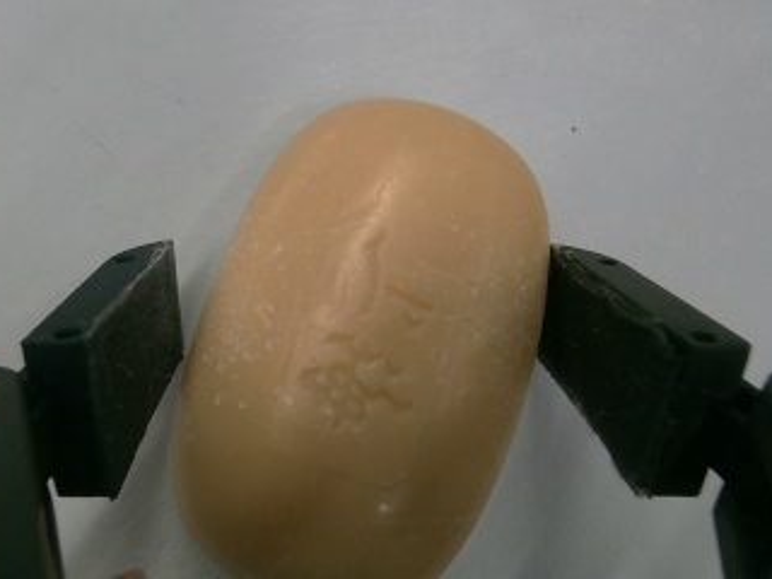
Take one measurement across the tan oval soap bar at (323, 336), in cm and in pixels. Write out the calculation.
True size: about 5.2 cm
Edge pixels: (210, 299), (519, 402)
Size in pixels = sqrt((519 - 210)^2 + (402 - 299)^2) = 326 px
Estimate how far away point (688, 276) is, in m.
0.12
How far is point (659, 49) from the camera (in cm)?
12.4
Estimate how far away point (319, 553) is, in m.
0.08
